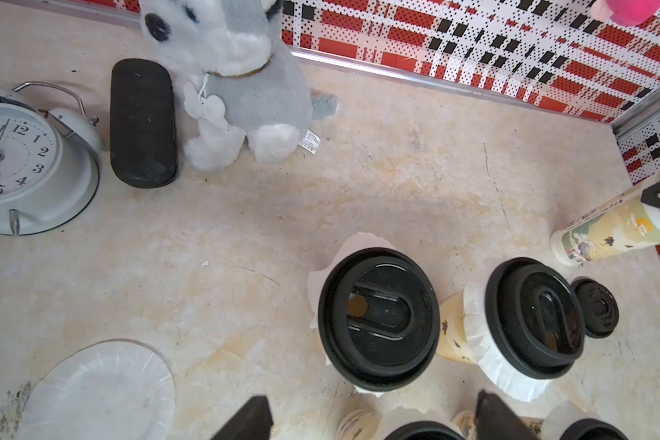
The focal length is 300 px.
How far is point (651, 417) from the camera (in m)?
0.45
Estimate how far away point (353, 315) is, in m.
0.19
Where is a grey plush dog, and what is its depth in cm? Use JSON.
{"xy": [211, 25], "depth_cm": 23.9}
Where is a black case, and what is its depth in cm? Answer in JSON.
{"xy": [144, 138], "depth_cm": 33.3}
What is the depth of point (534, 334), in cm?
21.4
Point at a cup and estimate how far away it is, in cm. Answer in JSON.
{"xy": [623, 226], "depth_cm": 38.9}
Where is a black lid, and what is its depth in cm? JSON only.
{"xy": [378, 303], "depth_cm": 19.6}
